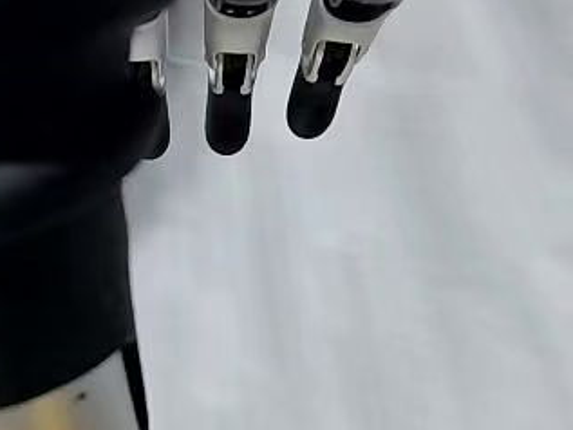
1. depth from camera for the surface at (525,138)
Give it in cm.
73.2 centimeters.
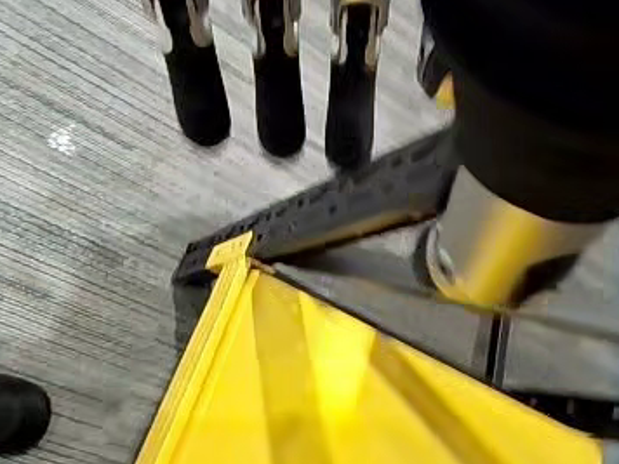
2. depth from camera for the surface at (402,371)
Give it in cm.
48.0 centimeters.
